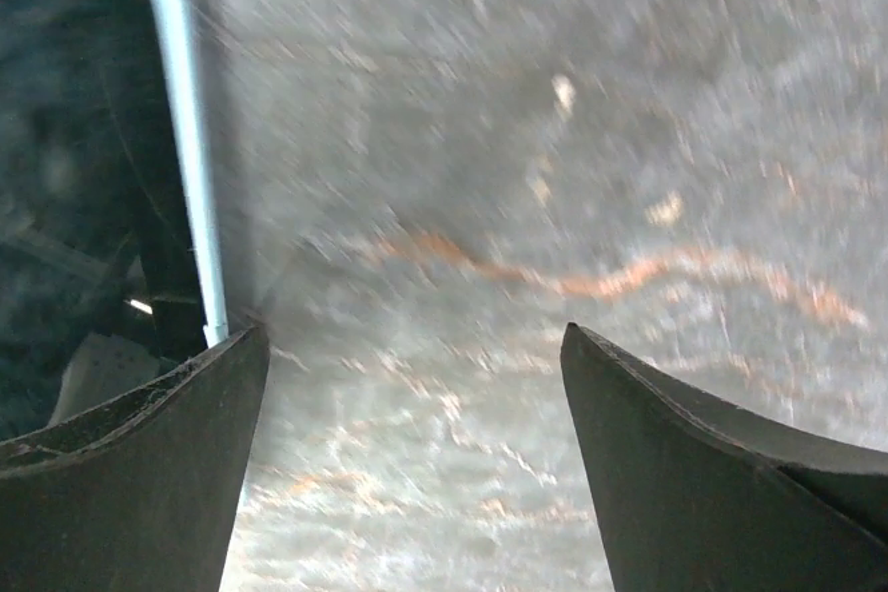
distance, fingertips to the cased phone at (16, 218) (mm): 94
